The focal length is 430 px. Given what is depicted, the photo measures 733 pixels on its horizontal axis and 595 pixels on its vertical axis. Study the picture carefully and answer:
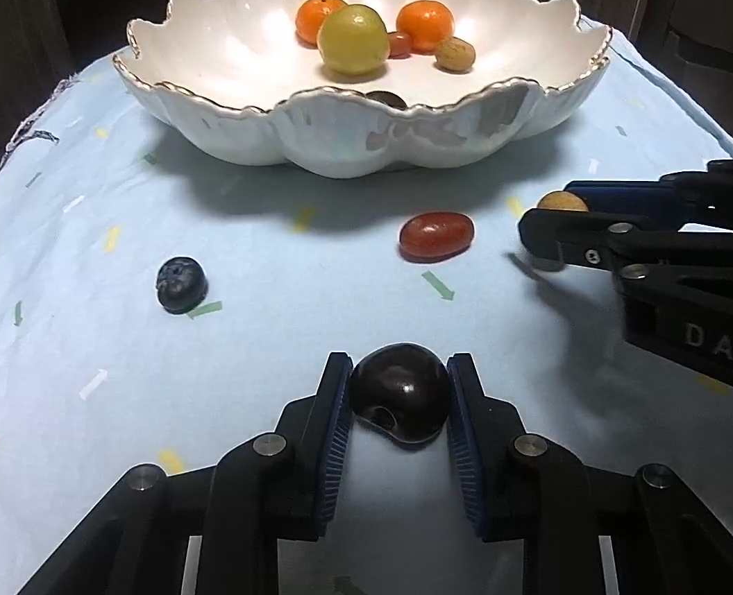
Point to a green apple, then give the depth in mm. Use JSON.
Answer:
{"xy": [354, 39], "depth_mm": 221}

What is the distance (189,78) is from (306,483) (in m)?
0.252

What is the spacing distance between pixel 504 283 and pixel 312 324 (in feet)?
0.243

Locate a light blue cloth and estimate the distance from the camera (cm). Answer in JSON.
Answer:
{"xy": [57, 410], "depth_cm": 12.6}

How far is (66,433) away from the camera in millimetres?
121

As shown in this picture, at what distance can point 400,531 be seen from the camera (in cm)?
10.7

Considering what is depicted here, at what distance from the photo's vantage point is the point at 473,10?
0.269 meters

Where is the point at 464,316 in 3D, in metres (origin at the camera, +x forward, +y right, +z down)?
(0.150, 0.035, 0.007)

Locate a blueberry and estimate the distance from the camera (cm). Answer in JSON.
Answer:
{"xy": [182, 283], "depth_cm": 15.0}

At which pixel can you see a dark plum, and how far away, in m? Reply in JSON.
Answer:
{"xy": [399, 400], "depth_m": 0.105}

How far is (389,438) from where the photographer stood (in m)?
0.124

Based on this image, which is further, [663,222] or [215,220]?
[215,220]

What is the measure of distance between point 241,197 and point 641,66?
14.05 inches

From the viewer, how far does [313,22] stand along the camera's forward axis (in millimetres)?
265

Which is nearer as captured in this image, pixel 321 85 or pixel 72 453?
pixel 72 453

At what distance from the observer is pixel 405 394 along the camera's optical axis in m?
0.105

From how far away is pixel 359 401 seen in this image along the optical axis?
11.0 centimetres

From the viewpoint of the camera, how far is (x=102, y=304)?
15.5 centimetres

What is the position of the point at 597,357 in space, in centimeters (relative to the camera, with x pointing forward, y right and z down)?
(13.6, 8.3, 2.3)

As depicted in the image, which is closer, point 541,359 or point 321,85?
point 541,359

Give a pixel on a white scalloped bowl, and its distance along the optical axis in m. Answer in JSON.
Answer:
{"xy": [238, 126], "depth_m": 0.139}

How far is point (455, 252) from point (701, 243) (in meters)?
0.100

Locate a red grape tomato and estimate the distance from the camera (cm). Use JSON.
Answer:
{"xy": [436, 235], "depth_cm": 16.0}
